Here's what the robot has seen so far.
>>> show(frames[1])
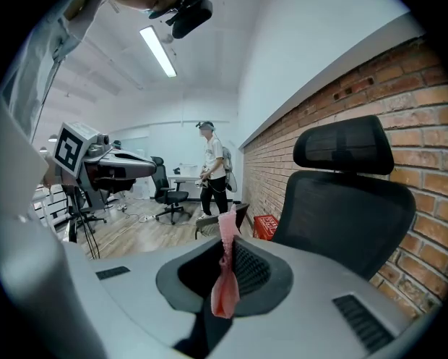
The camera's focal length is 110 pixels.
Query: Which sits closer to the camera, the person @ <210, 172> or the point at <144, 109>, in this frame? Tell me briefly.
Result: That would be the person @ <210, 172>.
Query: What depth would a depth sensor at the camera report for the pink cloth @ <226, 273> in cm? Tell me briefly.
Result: It's roughly 9cm from the lens.
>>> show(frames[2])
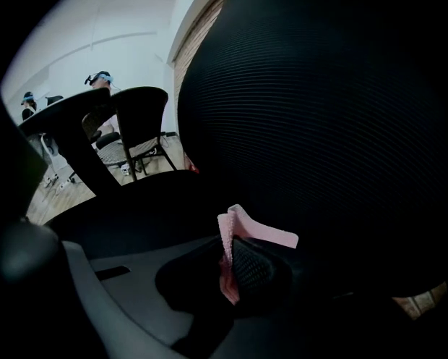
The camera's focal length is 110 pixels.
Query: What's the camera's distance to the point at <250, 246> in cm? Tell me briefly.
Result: Depth: 8cm.
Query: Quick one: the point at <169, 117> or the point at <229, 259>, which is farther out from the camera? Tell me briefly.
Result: The point at <169, 117> is the farther one.
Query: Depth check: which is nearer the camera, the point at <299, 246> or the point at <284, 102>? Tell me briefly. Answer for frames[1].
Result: The point at <299, 246> is nearer.
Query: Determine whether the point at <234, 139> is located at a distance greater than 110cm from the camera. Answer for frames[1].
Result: yep
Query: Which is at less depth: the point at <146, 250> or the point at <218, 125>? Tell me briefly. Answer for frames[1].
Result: The point at <146, 250>.
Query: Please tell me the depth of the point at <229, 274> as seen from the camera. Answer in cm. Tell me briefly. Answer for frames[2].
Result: Roughly 10cm from the viewpoint.
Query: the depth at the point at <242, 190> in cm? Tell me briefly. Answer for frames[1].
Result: Looks like 283cm.
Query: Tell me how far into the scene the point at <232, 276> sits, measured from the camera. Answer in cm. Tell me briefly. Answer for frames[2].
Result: I'd estimate 9cm.
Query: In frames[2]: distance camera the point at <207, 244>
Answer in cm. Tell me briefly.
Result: 8cm.
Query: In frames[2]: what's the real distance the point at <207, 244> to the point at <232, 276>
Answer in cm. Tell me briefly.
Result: Just about 6cm.
